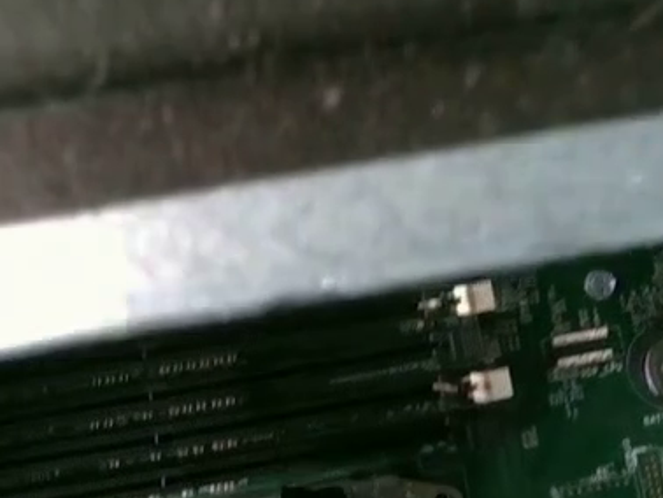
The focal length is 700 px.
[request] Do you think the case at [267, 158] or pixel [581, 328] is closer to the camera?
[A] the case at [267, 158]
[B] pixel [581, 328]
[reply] [A] the case at [267, 158]
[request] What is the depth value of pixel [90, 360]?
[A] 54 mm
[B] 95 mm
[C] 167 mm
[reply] [C] 167 mm
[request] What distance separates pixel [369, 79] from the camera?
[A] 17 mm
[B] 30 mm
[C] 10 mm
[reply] [B] 30 mm
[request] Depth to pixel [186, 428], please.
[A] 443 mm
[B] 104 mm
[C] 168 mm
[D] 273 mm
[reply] [C] 168 mm
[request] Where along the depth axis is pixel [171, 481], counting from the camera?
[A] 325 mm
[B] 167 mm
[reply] [B] 167 mm
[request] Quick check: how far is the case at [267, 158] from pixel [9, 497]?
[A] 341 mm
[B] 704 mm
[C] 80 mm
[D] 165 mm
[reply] [D] 165 mm
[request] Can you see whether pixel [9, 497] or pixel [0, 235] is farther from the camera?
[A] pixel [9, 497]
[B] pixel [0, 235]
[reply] [A] pixel [9, 497]
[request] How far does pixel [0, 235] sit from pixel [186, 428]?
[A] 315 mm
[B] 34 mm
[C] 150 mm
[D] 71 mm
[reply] [C] 150 mm
